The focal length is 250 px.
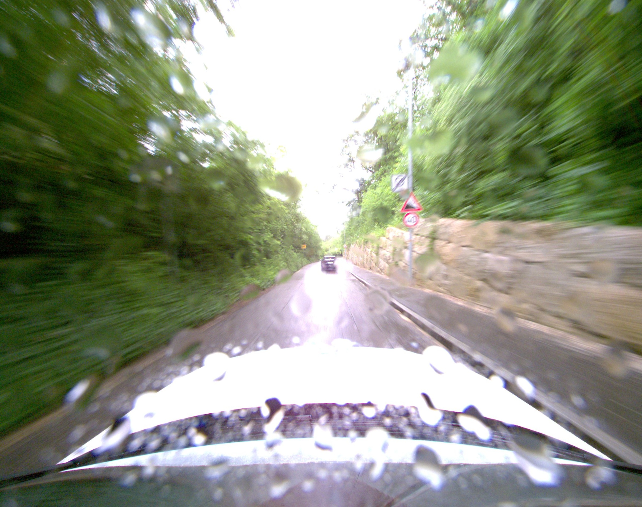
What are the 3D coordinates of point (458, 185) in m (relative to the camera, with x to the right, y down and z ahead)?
(4.43, -2.16, 7.82)

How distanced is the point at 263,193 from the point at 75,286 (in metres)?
6.03

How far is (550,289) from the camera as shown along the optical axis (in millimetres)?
3915

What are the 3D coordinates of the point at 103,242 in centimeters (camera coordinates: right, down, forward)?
(-453, -23, 520)

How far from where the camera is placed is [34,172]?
4794 mm

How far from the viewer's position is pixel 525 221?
504 cm

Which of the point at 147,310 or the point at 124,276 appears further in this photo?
the point at 124,276

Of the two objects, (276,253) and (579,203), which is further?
(276,253)

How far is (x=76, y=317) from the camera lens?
3175mm

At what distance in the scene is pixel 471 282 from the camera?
6.12 meters

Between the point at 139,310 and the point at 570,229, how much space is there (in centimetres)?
690

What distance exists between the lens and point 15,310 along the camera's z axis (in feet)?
8.68

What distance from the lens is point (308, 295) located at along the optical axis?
9.51m

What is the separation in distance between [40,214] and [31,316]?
1.75 m

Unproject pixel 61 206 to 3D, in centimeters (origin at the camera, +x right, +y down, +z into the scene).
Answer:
(-407, -72, 394)

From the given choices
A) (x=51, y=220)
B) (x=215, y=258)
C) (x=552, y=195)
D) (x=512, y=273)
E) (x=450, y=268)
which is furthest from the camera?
(x=215, y=258)

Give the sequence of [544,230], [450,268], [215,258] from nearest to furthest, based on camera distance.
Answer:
[544,230] → [450,268] → [215,258]

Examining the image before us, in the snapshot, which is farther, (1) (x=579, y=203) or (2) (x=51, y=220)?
(1) (x=579, y=203)

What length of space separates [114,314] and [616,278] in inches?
267

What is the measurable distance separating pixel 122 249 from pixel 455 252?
26.5ft

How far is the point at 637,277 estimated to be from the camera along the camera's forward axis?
2.85 meters

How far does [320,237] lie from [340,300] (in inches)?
2250

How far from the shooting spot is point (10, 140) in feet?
7.15
